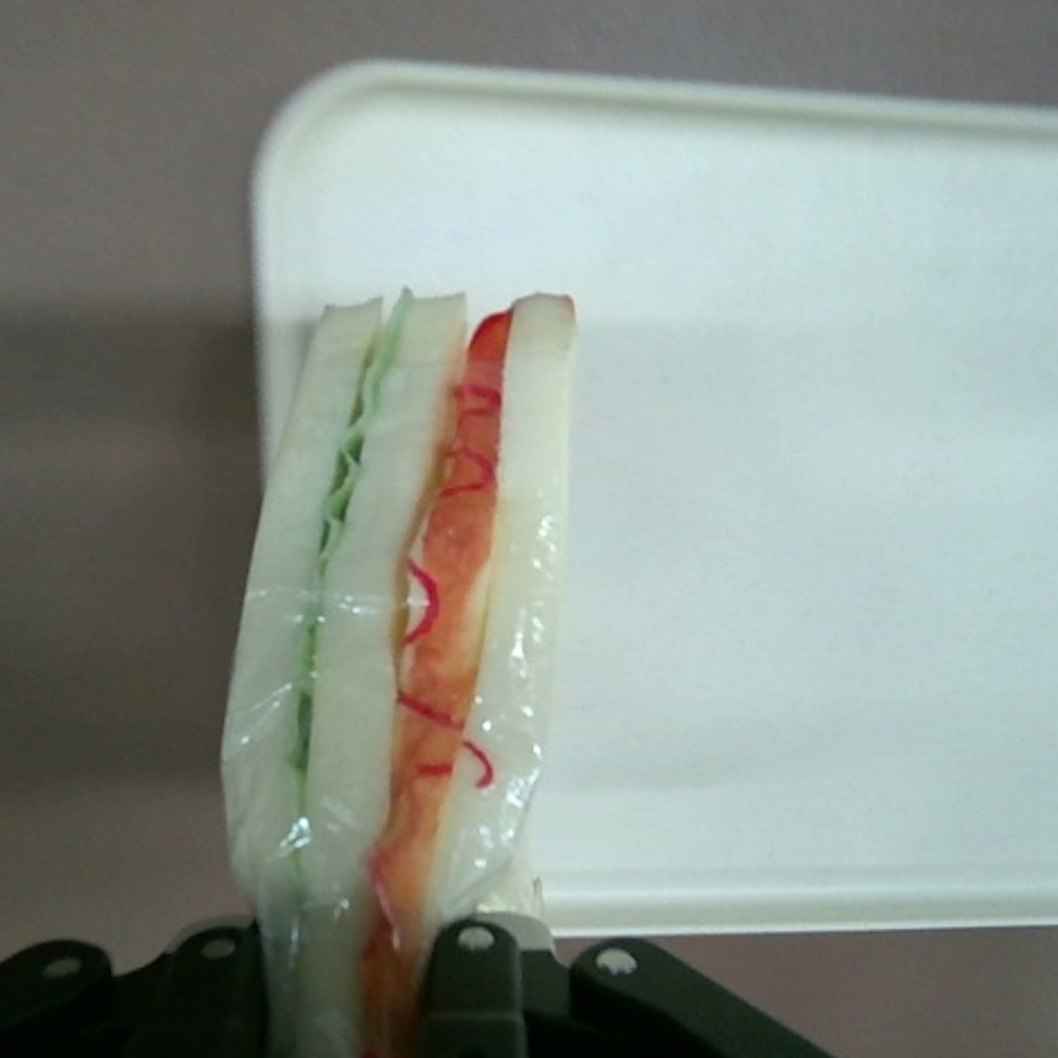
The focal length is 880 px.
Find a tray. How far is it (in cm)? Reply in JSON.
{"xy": [860, 453], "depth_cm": 26.4}
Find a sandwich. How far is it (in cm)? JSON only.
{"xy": [410, 681], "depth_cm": 12.7}
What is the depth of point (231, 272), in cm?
23.6
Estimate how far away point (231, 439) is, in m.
0.25
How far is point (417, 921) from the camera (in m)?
0.12
